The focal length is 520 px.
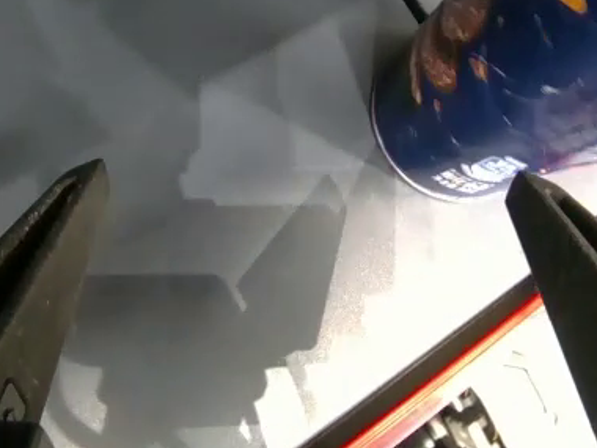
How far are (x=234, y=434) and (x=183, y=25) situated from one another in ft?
0.473

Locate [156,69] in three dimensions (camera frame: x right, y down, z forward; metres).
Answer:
(-0.051, -0.055, 0.178)

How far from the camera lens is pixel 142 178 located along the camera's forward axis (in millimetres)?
173

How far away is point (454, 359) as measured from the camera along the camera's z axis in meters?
0.196

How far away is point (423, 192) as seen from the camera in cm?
19.4

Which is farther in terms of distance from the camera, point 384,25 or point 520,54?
point 384,25

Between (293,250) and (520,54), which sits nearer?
(520,54)

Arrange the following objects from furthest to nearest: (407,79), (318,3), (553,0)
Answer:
(318,3), (407,79), (553,0)

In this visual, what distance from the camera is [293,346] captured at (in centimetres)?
18.0

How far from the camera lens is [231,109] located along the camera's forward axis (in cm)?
18.3

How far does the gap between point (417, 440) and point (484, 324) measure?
0.050 meters

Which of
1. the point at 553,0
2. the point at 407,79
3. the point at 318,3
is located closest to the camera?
the point at 553,0

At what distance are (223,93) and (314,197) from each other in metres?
0.050

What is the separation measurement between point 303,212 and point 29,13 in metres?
0.119

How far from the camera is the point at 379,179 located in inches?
7.63

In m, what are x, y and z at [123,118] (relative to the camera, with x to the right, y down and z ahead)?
(-0.061, -0.037, 0.174)

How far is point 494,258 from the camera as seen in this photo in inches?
7.99

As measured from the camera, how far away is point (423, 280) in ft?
0.640

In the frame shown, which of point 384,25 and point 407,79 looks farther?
point 384,25

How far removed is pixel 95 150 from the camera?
17.0 cm

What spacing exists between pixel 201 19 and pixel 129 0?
0.026 meters

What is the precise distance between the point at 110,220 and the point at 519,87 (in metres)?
0.127

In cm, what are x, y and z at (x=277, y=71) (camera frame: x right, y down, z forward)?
(-0.8, -5.7, 18.9)
